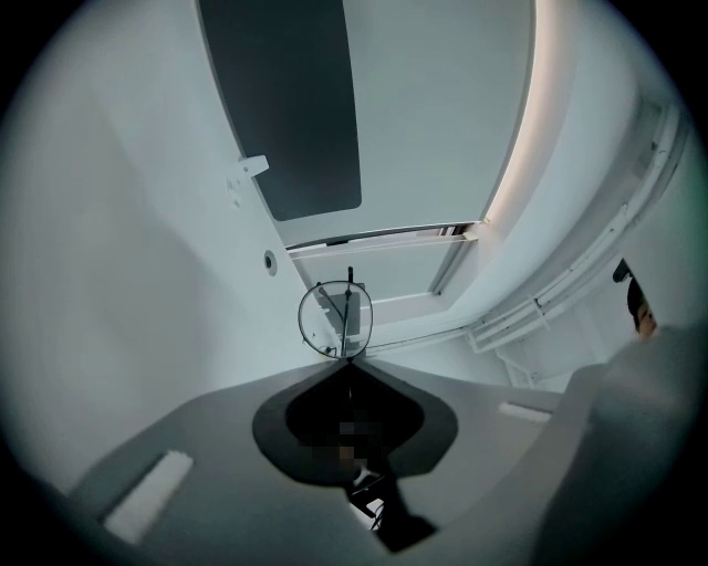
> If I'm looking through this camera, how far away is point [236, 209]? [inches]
about 10.2 in
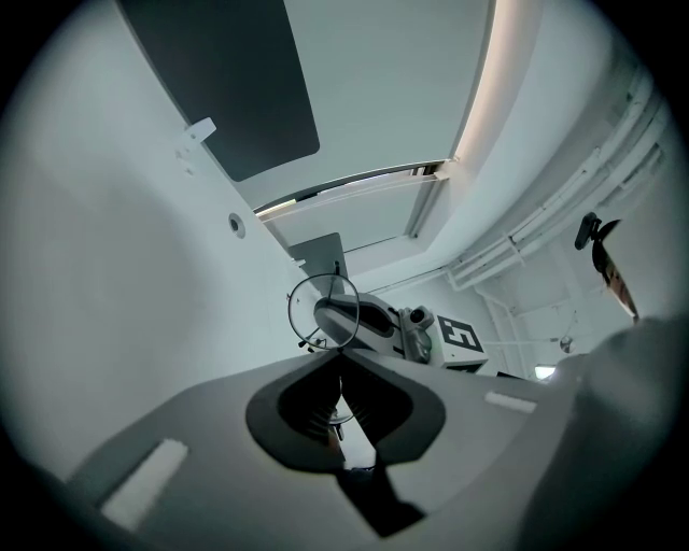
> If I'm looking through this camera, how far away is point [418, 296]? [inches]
about 76.6 in
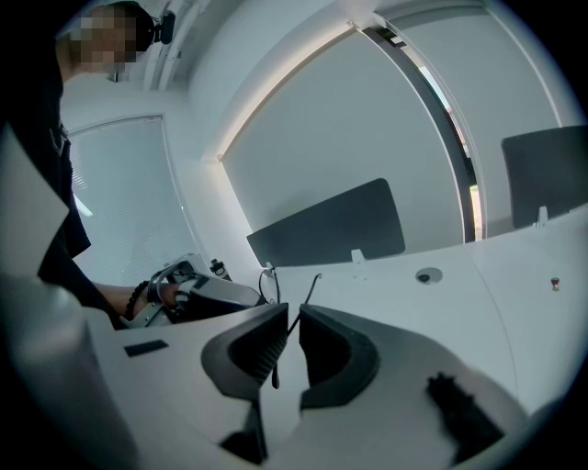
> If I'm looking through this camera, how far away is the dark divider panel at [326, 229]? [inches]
about 19.2 in
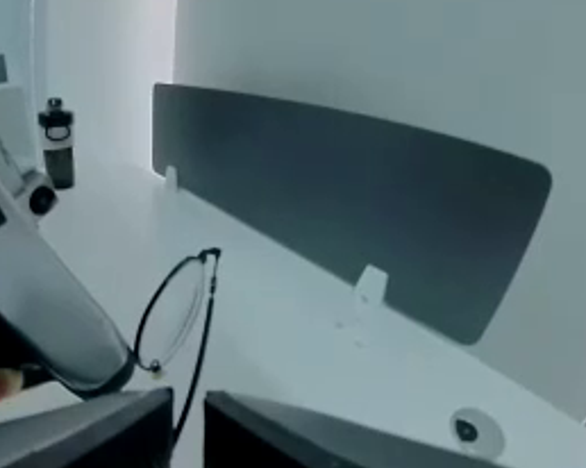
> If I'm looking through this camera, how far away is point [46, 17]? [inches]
about 23.6 in
